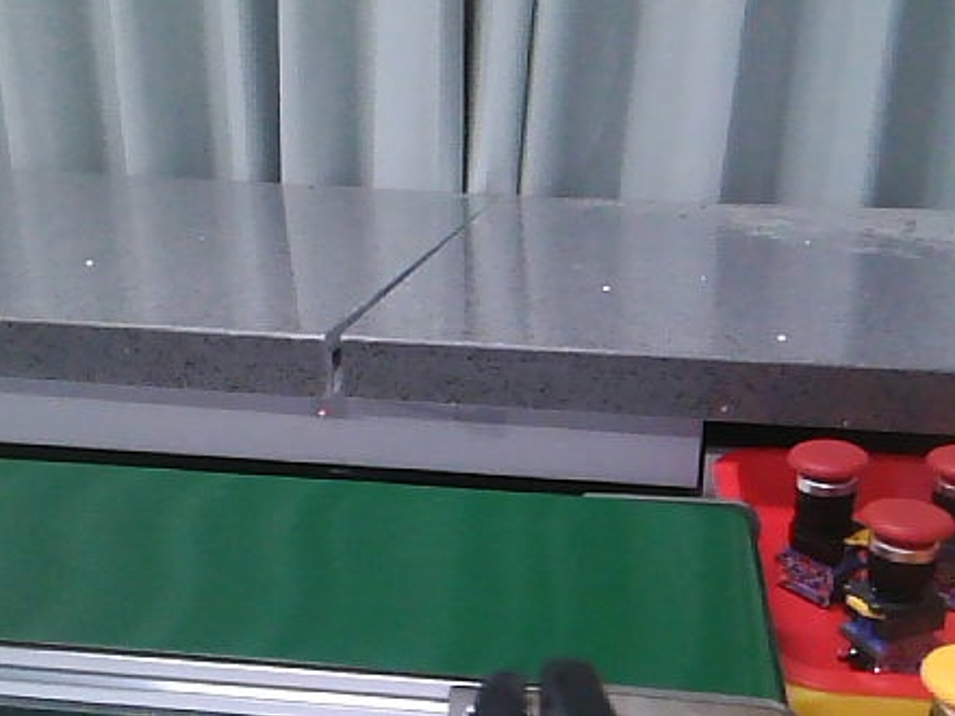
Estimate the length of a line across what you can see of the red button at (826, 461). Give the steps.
Real size ≈ 3.6 cm
Endpoints: (788, 461), (867, 461)
Size in pixels = 867 − 788 = 79 px
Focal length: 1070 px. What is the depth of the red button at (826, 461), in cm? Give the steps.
Distance from the camera = focal length × real size ÷ size in pixels = 1070 × 3.6 ÷ 79 = 48.8 cm
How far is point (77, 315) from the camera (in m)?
0.672
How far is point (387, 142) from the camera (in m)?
1.263
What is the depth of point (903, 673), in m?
0.465
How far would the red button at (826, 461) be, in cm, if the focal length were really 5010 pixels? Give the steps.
Distance from the camera = focal length × real size ÷ size in pixels = 5010 × 3.6 ÷ 79 = 228.3 cm
